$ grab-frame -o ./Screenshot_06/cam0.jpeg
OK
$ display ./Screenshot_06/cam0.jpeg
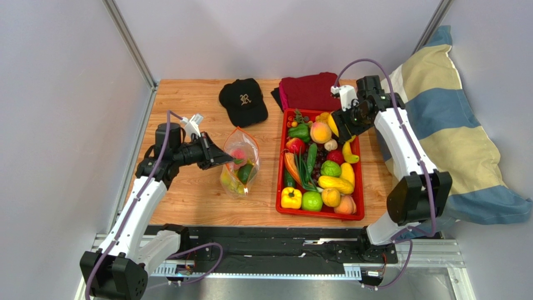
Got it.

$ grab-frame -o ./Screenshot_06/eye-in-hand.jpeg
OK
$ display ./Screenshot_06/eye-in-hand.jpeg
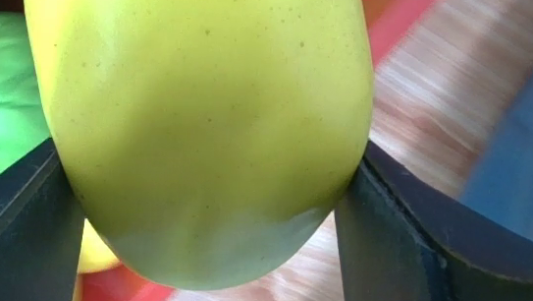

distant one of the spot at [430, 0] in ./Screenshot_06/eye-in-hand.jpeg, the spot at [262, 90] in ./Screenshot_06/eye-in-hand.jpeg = The spot at [430, 0] in ./Screenshot_06/eye-in-hand.jpeg.
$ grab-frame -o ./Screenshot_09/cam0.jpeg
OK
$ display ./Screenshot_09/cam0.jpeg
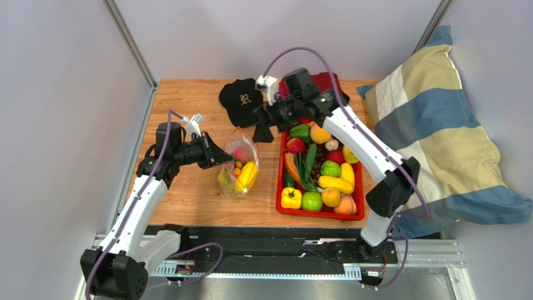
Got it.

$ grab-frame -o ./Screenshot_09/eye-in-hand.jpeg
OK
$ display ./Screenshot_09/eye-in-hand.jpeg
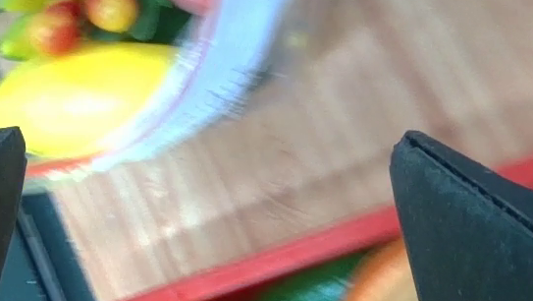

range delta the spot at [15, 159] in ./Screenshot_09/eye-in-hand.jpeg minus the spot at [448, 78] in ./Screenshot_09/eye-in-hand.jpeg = -25 cm.
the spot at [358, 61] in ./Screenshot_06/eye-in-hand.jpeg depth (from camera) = 11 cm.
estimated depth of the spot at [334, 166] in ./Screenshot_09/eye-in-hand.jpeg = 41 cm.
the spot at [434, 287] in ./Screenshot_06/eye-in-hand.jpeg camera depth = 8 cm.
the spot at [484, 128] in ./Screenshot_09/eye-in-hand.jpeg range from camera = 39 cm.
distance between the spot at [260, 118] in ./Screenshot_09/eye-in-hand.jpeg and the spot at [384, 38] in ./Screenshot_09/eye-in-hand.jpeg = 9 cm.
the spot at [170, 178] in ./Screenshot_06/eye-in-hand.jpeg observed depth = 11 cm.
